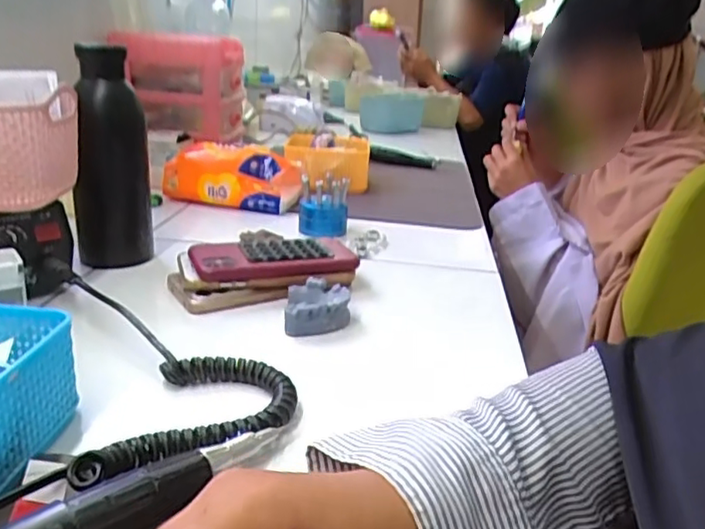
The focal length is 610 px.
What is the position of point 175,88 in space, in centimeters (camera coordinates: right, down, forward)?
(-25.8, -25.6, 89.5)

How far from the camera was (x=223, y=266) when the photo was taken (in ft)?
1.740

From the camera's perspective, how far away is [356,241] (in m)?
0.696

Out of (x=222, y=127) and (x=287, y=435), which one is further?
(x=222, y=127)

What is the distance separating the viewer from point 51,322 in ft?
1.215

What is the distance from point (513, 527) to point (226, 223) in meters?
0.614

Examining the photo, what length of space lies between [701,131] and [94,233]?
0.811m

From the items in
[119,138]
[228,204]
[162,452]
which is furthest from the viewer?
[228,204]

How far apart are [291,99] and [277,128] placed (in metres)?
0.072

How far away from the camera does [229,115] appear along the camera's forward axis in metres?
0.959

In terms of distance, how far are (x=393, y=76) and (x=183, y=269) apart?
1.467 m

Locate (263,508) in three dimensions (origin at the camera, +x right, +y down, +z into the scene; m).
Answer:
(-0.027, 0.074, 0.188)

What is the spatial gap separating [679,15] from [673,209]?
46.5cm

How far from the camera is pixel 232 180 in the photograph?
0.771 metres

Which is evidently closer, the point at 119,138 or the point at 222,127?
the point at 119,138

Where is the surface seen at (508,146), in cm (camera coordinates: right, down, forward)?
(24.5, -18.6, 96.8)

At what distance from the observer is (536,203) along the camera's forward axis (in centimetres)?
95.4

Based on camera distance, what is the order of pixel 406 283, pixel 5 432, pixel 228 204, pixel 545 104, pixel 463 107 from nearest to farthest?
pixel 5 432 < pixel 406 283 < pixel 228 204 < pixel 545 104 < pixel 463 107

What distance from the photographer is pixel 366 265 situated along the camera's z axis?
0.675m

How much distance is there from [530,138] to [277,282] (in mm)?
656

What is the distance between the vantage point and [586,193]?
0.982 metres

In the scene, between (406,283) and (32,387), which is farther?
(406,283)

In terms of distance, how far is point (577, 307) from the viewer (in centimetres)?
89.3
